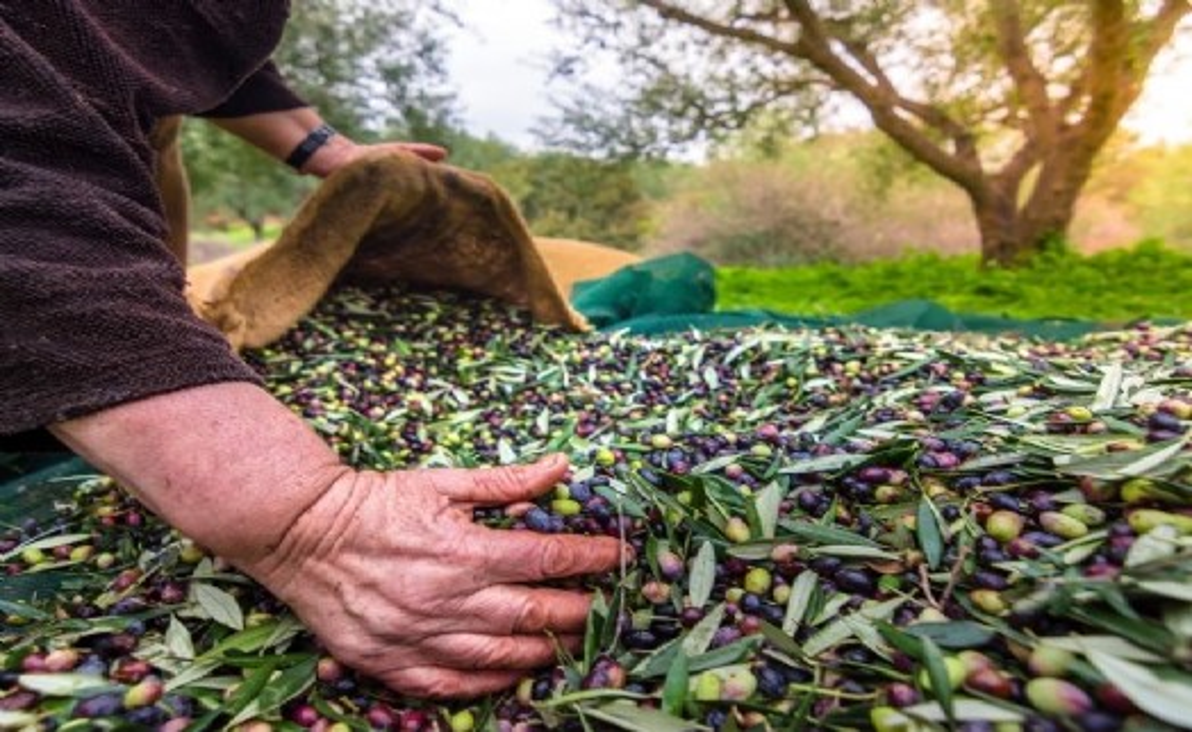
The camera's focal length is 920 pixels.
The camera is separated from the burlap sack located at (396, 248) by 64.7 in.
